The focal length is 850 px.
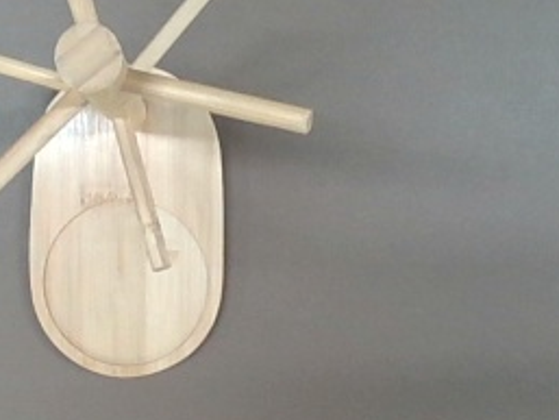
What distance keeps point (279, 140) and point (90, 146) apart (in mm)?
133

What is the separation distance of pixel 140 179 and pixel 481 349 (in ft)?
1.03

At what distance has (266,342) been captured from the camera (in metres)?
0.62

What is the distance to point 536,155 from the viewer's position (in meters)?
0.64

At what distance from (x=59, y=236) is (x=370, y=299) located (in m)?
0.23

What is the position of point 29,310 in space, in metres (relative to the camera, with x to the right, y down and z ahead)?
(-0.182, 0.072, 0.595)

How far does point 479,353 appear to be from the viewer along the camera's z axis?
0.64m

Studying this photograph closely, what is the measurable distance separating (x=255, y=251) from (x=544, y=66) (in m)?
0.24

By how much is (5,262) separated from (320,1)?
0.29m

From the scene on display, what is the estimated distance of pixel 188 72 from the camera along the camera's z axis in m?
0.60

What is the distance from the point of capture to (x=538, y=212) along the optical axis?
2.100 ft

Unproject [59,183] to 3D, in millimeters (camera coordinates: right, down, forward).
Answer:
(-154, -18, 584)

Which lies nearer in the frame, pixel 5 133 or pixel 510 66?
pixel 5 133

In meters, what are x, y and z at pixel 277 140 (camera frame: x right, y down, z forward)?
(-0.003, -0.048, 0.613)

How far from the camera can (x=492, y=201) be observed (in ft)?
2.08

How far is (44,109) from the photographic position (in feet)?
1.94

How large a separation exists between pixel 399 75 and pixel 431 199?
9.1 centimetres

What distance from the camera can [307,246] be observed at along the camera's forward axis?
619 mm

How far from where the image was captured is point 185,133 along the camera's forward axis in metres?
0.59
